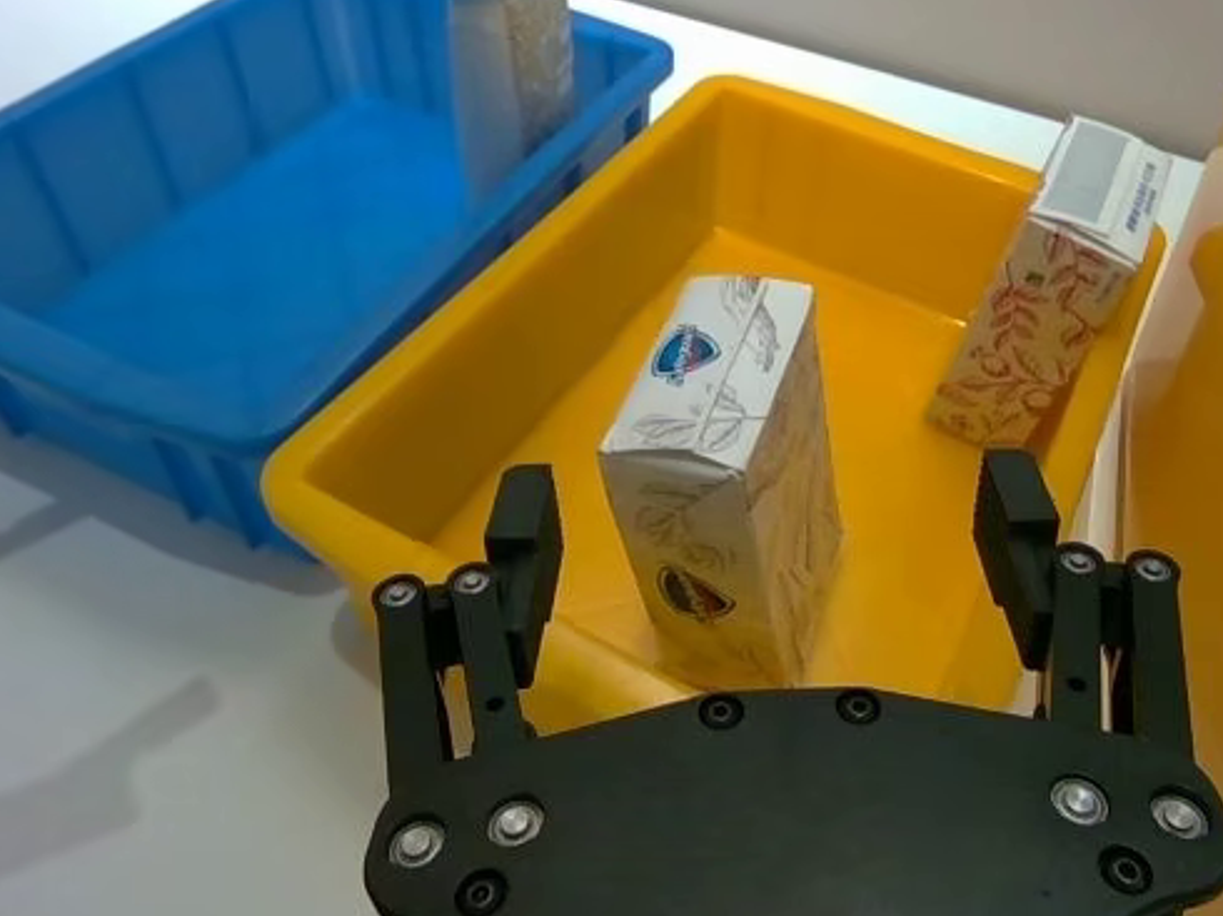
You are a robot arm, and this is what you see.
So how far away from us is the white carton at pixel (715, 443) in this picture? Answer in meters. approximately 0.205 m
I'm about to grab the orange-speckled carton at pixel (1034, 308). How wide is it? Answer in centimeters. approximately 3.4 cm
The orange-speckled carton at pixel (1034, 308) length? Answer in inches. approximately 4.4 in
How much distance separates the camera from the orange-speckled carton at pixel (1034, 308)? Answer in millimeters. approximately 296 mm
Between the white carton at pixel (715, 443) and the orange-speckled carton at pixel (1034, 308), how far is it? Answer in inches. approximately 5.3 in
